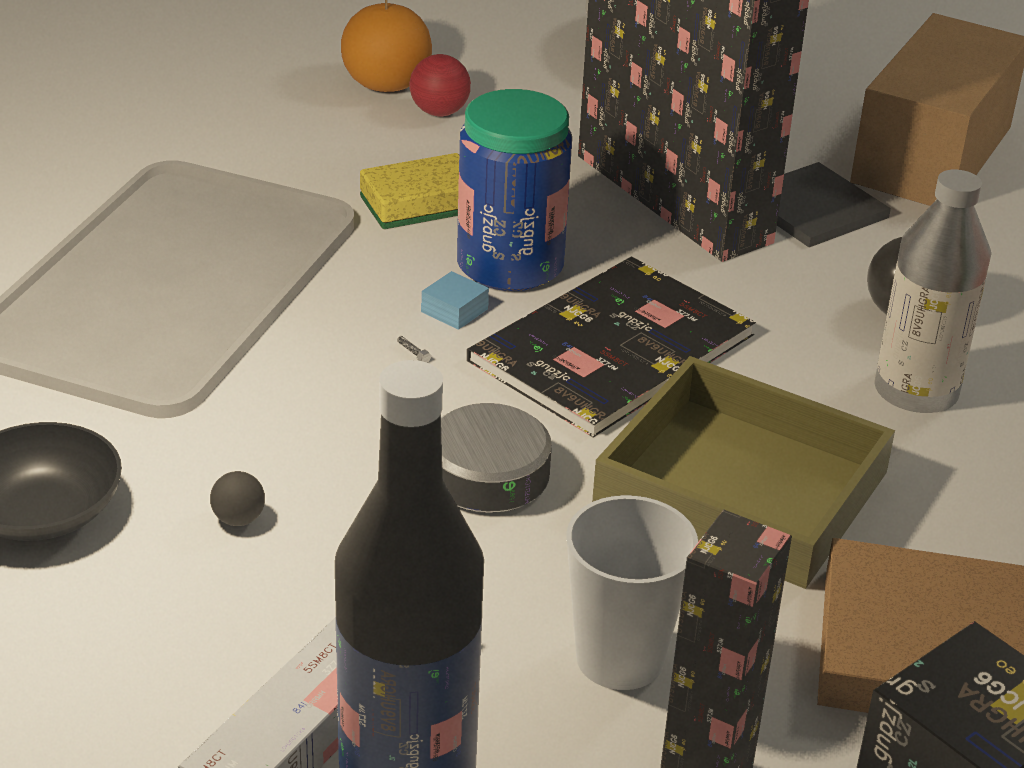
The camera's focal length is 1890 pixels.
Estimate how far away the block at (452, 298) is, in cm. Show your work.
Physical span ≈ 4.6 cm
Opposite edges: (427, 287), (482, 312)
Apparent span = √((482 - 427)² + (312 - 287)²) = 60 px
Distance from the camera = focal length × physical span / apparent span = 1890 × 4.6 / 60 = 144.9 cm
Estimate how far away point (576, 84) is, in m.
1.778
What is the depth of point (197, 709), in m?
1.122
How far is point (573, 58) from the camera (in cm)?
182.1
